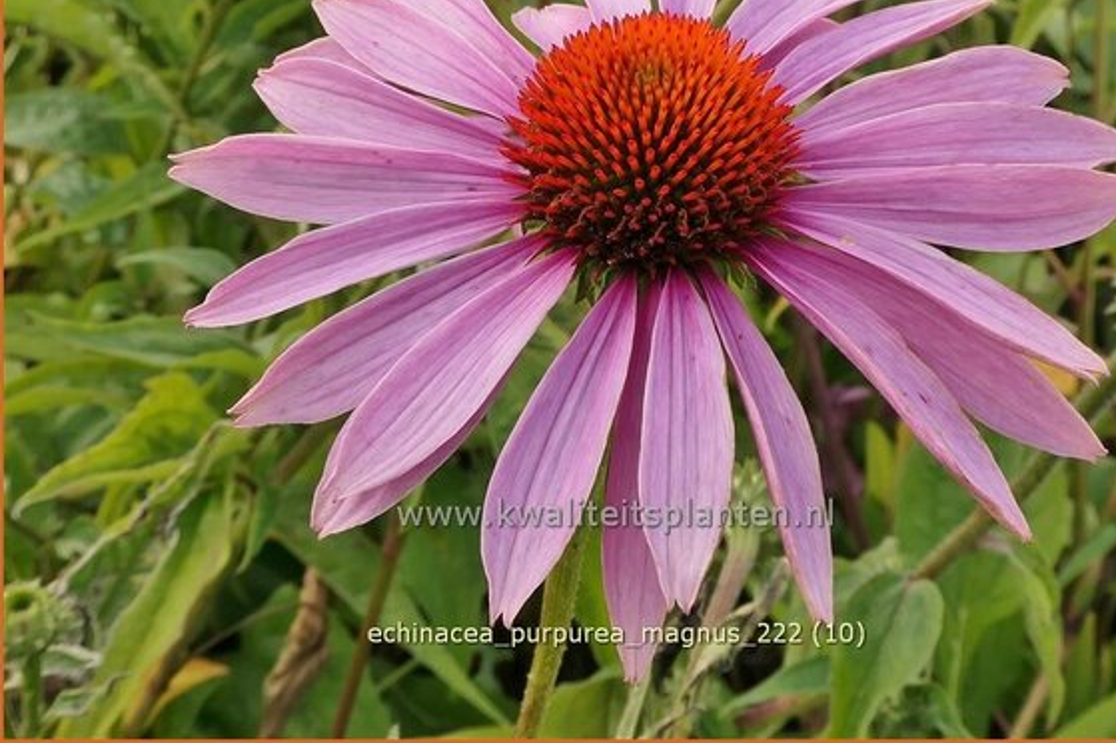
From the camera's viewpoint, the farther of the green leaf @ [158, 620] and the drooping petal @ [625, 530] is the green leaf.
The estimated depth of the flower center disc @ [651, 142] from the camera is 10 inches.
